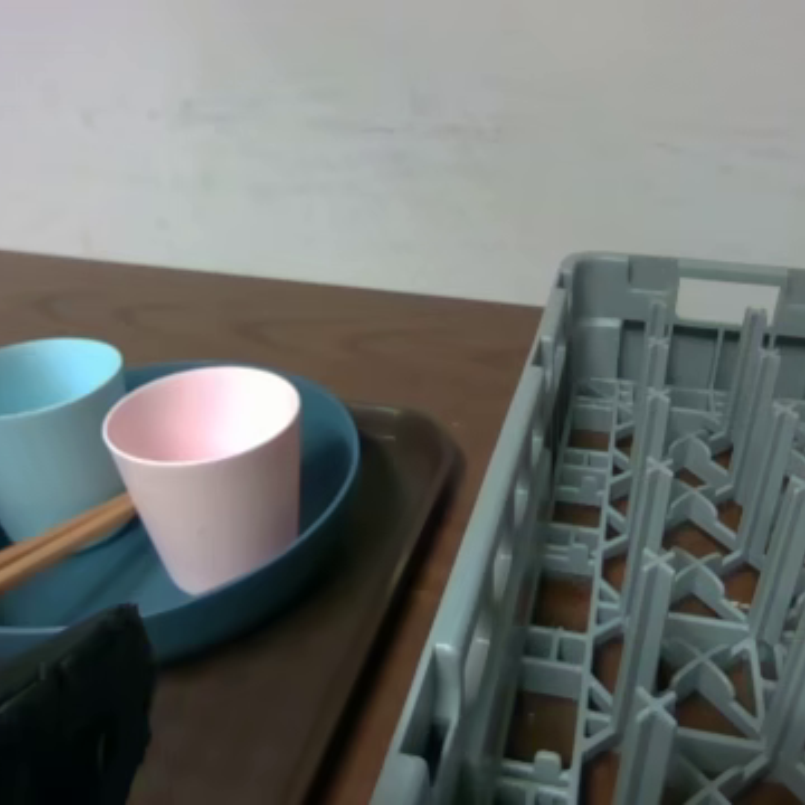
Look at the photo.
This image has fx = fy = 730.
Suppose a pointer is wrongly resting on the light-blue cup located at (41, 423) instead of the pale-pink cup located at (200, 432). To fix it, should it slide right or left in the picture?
Right

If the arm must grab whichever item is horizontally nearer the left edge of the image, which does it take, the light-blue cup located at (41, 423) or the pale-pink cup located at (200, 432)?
The light-blue cup

